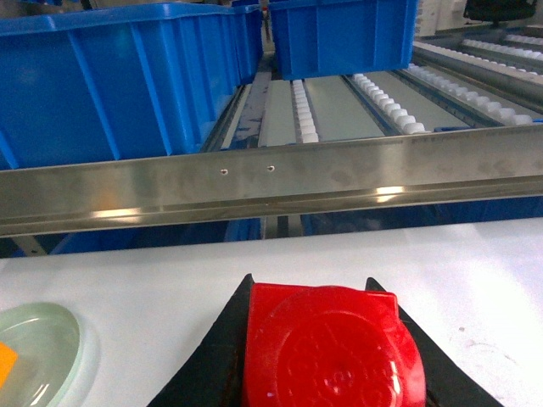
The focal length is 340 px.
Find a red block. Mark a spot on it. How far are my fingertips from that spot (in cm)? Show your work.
Where the fingertips would meet: pixel (309, 286), depth ≈ 10.1 cm
Red block: pixel (326, 348), depth ≈ 6.3 cm
Forward = object depth - fingertip depth = 6.3 - 10.1 = -3.8 cm
Right of the fingertips ≈ 0.0 cm
Down from the fingertips ≈ 0.3 cm
Distance = sqrt(forward^2 + right^2 + down^2) = sqrt((-3.8)^2 + 0.0^2 + 0.3^2) = 3.8 cm
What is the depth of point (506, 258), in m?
0.463
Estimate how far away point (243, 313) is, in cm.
7.5
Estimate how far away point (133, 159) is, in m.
0.391
